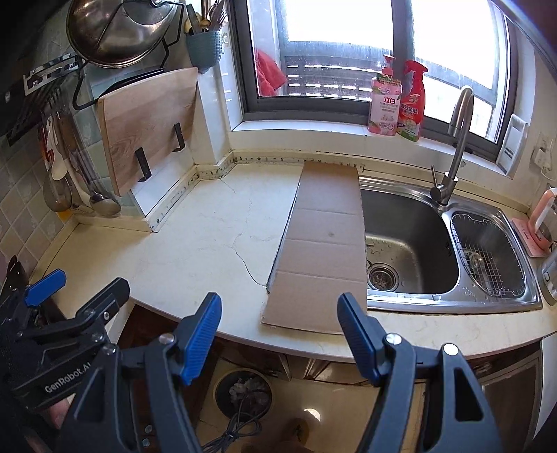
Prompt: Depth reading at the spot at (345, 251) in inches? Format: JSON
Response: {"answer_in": 15.3}

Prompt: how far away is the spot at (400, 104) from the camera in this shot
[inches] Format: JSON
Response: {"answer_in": 18.9}

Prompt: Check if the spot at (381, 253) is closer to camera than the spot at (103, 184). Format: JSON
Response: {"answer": false}

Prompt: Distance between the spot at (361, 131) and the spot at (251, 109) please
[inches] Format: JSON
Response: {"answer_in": 16.0}

